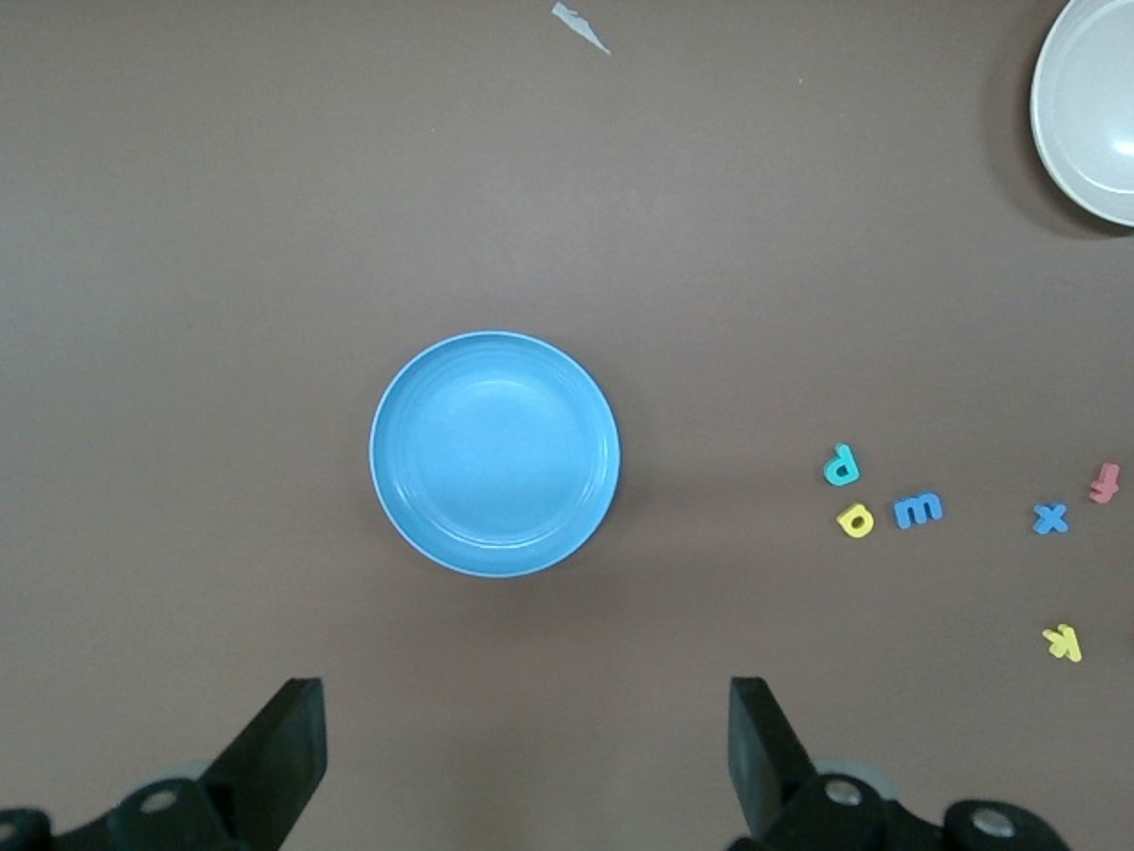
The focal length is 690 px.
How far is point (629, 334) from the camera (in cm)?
55.2
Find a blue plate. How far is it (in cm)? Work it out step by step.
Position in the image: (493, 435)
Edges: (406, 366), (582, 541)
Size in pixels = sqrt((582 - 406)**2 + (541 - 366)**2) = 248 px
Physical size ~ 19.7 cm
Depth = focal length * physical size / size in pixels = 690 * 19.7 / 248 = 54.8 cm
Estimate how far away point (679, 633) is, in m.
0.587
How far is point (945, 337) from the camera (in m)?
0.549
